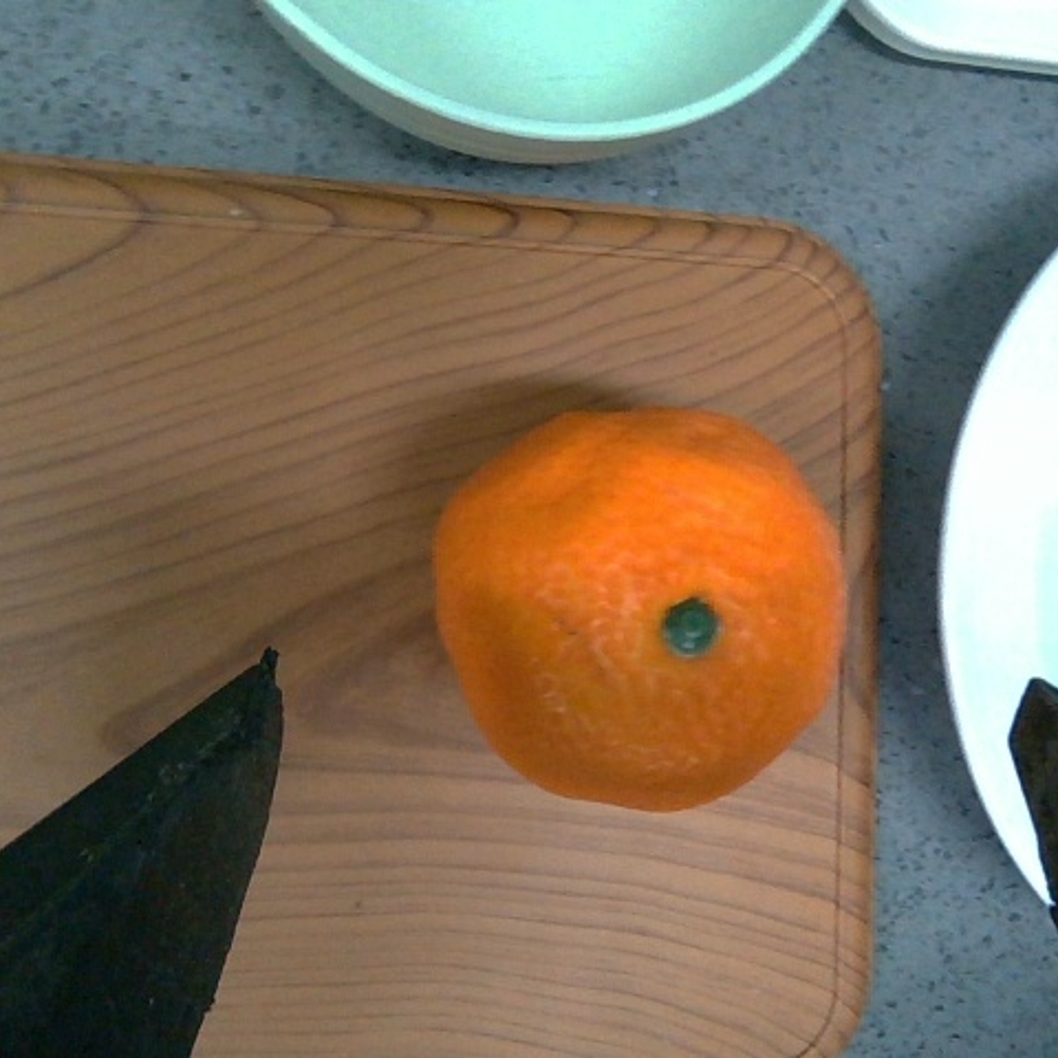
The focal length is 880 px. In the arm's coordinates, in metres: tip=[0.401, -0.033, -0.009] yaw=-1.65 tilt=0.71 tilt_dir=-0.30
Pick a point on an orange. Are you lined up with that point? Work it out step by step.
Orange: pixel (638, 607)
Where the gripper would land if lowered straight down: (592, 699)
Error right in the picture: about 0.006 m
Error up in the picture: about 0.014 m
Picture right, in the arm's axes = (cos(yaw), sin(yaw)) = (cos(-1.65), sin(-1.65)) = (-0.079, -0.997)
Picture up, in the arm's axes = (-sin(yaw), cos(yaw)) = (0.997, -0.079)
Move = error right * picture right + error up * picture up = 0.006 * (-0.079, -0.997) + 0.014 * (0.997, -0.079) = (0.013, -0.007) m
Goal = tip + move = (0.401, -0.033) + (0.013, -0.007) = (0.414, -0.040) m
Distance to move = sqrt(0.013^2 + (-0.007)^2) = 0.015 m
Lined up (within 0.02 m)? 0.015 < 0.02, so yes
